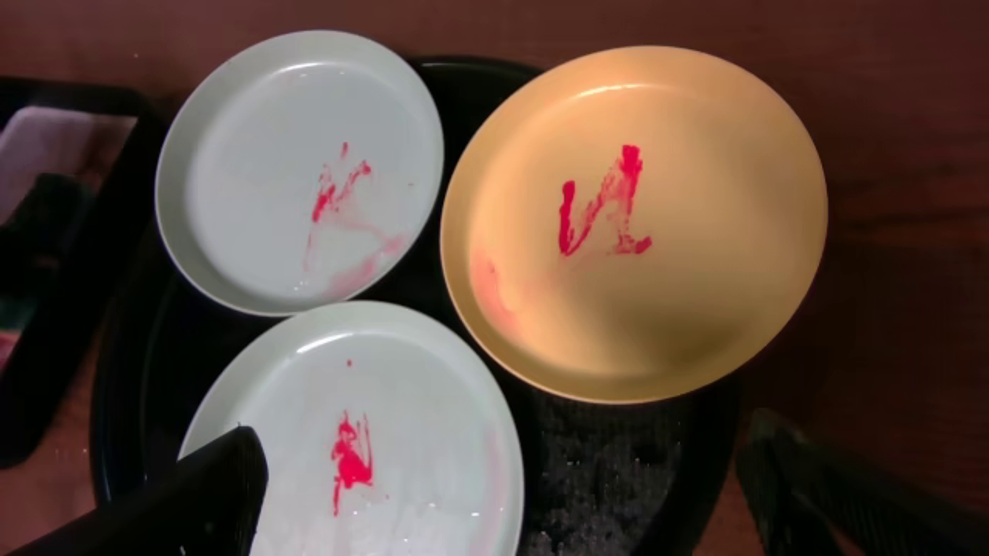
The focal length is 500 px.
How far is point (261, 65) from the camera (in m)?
0.329
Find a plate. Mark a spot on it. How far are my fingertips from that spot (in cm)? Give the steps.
Where the fingertips would meet: pixel (488, 460), depth: about 9.5 cm
Plate: pixel (300, 164), depth: about 32.1 cm
Forward = object depth - fingertip depth = 32.1 - 9.5 = 22.6 cm
Right of the fingertips: about -12.1 cm
Down from the fingertips: about -10.7 cm
Total distance = sqrt(forward^2 + right^2 + down^2) = sqrt(22.6^2 + (-12.1)^2 + (-10.7)^2) = 27.8 cm
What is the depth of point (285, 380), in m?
0.285
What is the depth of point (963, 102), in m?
0.271
